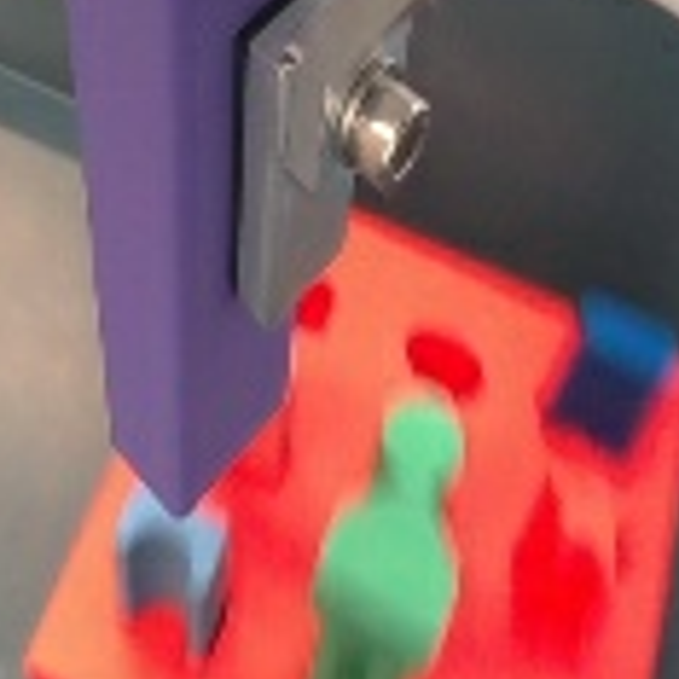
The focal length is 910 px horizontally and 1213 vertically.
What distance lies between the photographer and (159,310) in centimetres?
13.7

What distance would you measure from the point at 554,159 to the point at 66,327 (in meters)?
0.26

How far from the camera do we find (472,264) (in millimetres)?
530

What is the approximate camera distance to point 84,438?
45.1 centimetres

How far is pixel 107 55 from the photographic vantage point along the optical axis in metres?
0.12

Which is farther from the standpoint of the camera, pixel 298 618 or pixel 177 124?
pixel 298 618

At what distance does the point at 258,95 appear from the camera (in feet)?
0.39

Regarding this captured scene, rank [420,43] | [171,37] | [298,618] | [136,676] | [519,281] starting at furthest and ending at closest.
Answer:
[519,281] → [420,43] → [298,618] → [136,676] → [171,37]

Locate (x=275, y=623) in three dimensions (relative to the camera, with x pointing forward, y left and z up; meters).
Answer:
(0.371, 0.027, -0.088)

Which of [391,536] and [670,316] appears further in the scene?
[670,316]

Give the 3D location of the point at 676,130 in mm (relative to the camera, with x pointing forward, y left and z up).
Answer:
(458, -155, 73)

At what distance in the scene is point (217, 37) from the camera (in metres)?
0.11

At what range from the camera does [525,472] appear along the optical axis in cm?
42.1

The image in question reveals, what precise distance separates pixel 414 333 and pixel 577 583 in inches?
4.98

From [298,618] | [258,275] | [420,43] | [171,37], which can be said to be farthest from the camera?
[420,43]

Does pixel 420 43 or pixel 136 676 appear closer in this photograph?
pixel 136 676

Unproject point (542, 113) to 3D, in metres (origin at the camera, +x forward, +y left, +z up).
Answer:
(0.477, -0.099, 0.084)

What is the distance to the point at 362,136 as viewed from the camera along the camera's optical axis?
0.11 meters

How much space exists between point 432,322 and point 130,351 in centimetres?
31.3

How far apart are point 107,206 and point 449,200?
1.303 feet

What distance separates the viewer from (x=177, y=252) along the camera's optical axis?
0.423ft

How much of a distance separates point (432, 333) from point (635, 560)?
116 millimetres

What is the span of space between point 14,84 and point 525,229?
0.32 metres
